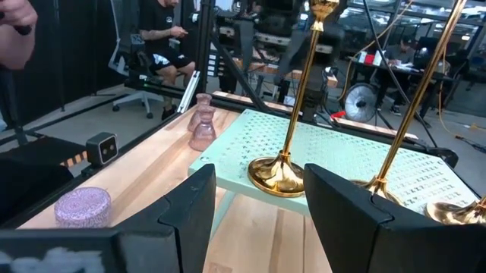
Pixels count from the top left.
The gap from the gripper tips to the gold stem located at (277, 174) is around 14 centimeters.
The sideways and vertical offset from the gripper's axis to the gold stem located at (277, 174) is 2 centimeters to the right and 7 centimeters down.
